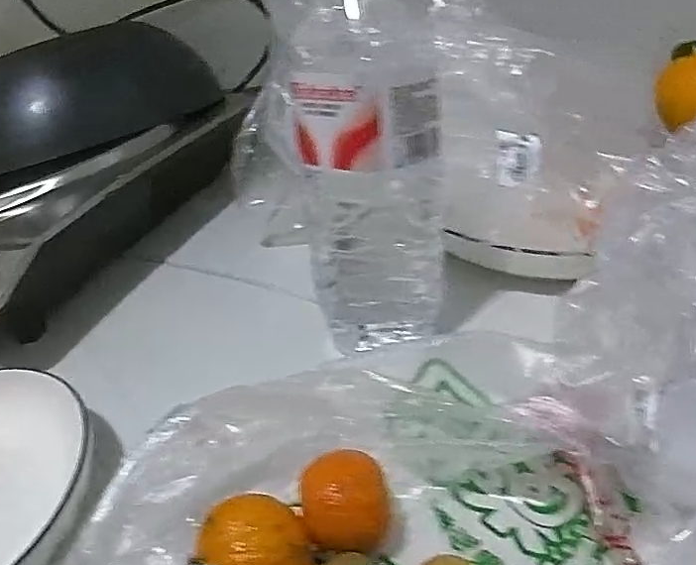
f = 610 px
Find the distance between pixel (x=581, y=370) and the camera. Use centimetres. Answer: 21.8 cm.
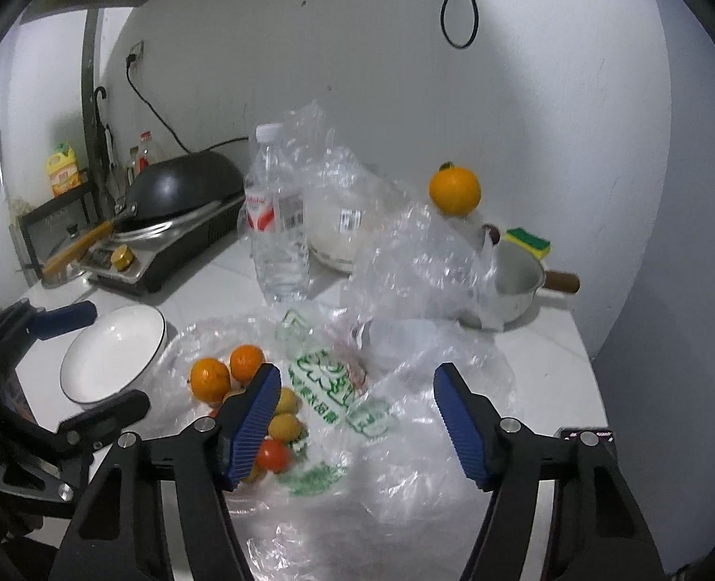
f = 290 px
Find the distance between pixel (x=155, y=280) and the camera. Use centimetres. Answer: 39.9 cm.
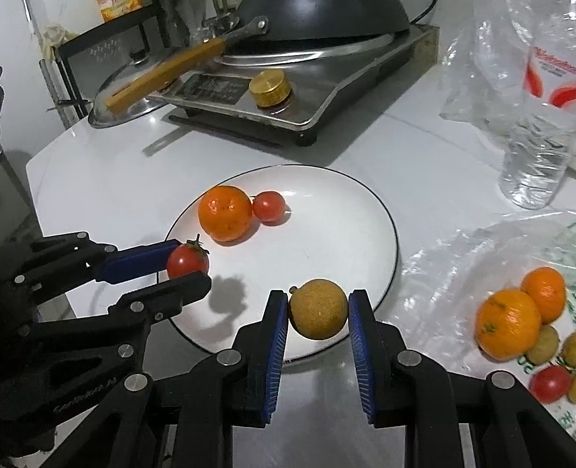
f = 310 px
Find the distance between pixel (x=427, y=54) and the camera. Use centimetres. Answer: 49.6 cm.
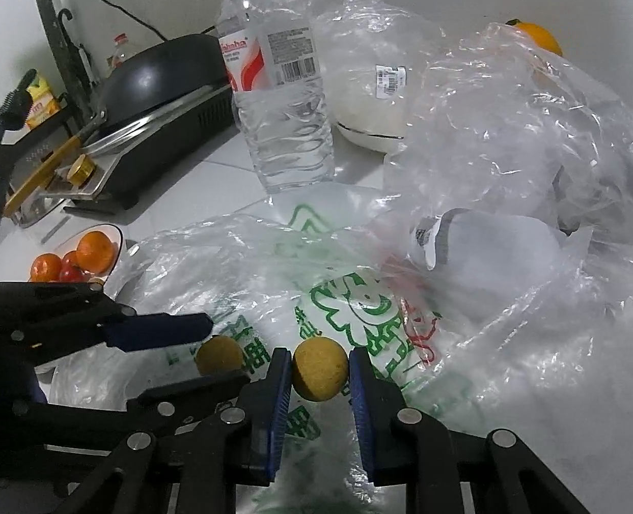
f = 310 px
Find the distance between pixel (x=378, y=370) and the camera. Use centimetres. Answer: 15.1 cm.
